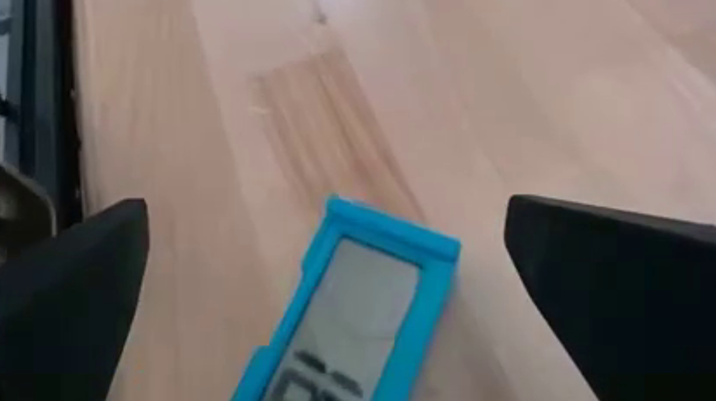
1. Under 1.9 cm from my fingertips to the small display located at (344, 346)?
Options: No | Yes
No
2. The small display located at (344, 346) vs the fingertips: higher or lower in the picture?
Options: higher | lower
lower
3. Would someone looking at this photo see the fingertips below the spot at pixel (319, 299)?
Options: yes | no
no
